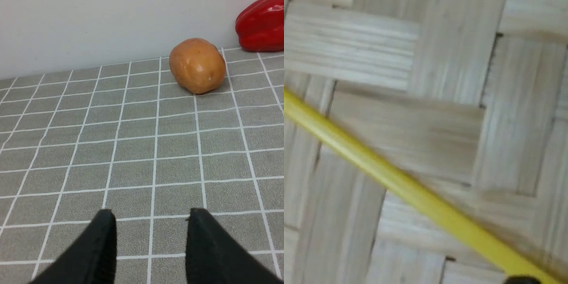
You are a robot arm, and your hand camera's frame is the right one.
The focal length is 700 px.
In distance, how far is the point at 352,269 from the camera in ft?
0.469

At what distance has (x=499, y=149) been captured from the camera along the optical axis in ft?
0.441

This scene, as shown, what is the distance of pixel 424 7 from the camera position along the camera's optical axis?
0.140 m

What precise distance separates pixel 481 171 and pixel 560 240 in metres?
0.020

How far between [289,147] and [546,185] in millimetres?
51

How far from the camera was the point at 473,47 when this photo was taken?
13.7 cm

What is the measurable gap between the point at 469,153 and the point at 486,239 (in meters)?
0.017

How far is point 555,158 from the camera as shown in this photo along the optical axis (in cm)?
13.2

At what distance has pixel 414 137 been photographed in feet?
0.456

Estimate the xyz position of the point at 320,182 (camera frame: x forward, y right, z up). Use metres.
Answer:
(0.145, -0.020, -0.008)

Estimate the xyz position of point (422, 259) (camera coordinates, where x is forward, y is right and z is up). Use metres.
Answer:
(0.138, -0.001, -0.023)

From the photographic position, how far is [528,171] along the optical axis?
0.436 feet

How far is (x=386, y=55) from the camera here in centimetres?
14.2

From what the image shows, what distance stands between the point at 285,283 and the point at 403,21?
5.6cm

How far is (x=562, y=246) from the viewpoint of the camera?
13.1cm

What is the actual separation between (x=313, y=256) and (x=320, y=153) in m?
0.020

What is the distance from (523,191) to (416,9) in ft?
0.135

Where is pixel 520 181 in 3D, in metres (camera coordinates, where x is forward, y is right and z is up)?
(0.133, 0.018, -0.008)
